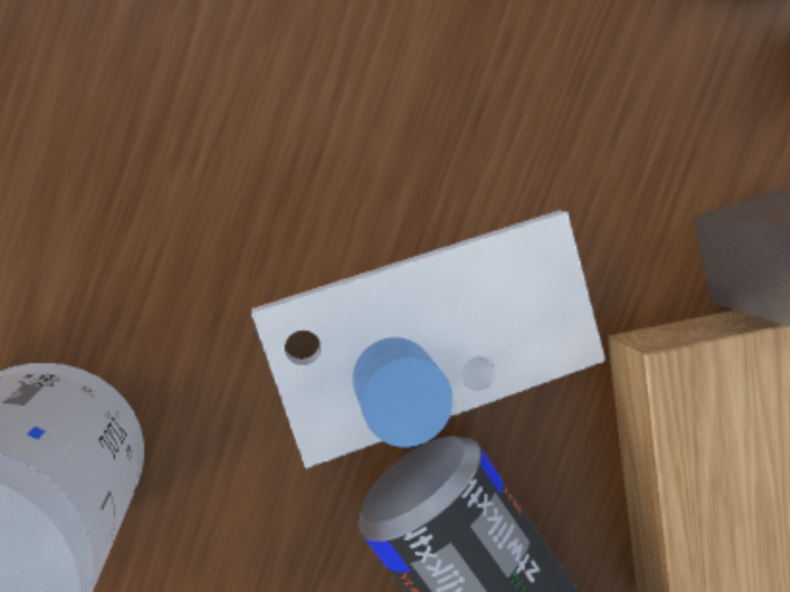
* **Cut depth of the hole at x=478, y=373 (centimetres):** 0.4
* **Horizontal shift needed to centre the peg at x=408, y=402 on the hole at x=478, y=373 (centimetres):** 3.3
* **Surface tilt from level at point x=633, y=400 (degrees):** 90
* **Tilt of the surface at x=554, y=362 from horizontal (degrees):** 0
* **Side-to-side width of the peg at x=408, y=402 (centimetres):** 3.1
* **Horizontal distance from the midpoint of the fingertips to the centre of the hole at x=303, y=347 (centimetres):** 1.1
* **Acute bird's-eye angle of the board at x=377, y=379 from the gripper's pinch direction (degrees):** 17
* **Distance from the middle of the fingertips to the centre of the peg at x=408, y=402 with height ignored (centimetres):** 3.4
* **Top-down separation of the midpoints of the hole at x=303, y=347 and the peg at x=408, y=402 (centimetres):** 3.6
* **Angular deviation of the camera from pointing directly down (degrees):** 12
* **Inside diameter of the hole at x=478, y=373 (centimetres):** 1.4
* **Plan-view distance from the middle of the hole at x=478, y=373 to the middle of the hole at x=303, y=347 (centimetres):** 6.8
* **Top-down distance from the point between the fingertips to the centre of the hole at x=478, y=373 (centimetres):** 6.4
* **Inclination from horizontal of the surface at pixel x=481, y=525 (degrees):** 25
